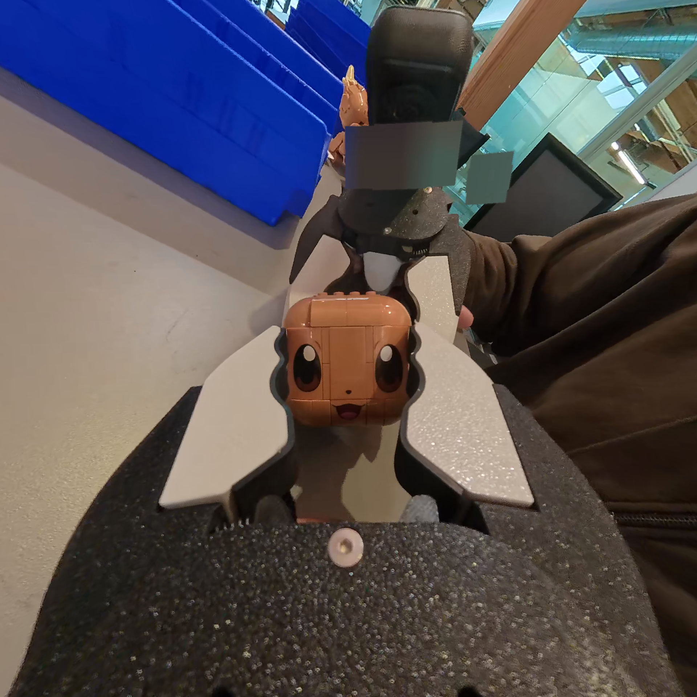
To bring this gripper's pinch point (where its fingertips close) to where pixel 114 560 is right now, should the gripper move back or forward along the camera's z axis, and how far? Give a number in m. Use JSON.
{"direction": "back", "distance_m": 0.092}

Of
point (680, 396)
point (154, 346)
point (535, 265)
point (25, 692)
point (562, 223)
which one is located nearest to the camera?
point (25, 692)

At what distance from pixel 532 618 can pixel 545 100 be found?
5.214 meters

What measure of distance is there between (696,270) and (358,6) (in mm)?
6708

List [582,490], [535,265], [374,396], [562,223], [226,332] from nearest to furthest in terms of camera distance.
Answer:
[582,490], [374,396], [226,332], [535,265], [562,223]

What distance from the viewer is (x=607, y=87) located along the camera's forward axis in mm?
3321

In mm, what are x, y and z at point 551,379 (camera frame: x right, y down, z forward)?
(216, 33, 310)

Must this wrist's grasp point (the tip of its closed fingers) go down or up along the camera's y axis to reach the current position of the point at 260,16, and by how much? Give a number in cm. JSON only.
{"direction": "up", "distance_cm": 35.3}

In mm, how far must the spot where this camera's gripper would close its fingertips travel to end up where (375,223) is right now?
86

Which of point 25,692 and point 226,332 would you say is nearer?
point 25,692

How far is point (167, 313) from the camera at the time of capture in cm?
17.5

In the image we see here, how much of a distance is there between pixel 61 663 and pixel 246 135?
10.93 inches

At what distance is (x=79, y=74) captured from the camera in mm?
205

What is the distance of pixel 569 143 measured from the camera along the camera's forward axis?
3.178 m

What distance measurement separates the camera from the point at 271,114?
0.211 m

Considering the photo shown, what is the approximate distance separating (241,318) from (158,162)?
16.5 centimetres

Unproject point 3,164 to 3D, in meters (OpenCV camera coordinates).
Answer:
(-0.199, -0.106, 0.169)

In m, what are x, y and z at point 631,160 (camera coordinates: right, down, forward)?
(3.356, -2.228, 3.468)

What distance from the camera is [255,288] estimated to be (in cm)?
22.8

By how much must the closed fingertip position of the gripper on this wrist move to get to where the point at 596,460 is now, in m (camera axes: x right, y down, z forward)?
(0.206, 0.102, 0.098)

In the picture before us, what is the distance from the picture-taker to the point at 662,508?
0.202 metres

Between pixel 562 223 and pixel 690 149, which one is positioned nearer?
pixel 562 223

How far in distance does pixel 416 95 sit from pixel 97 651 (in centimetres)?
19.1

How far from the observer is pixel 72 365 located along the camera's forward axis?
0.443ft

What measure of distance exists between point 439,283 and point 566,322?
0.782ft

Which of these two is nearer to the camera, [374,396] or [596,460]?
[374,396]

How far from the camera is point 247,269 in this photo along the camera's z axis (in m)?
0.234
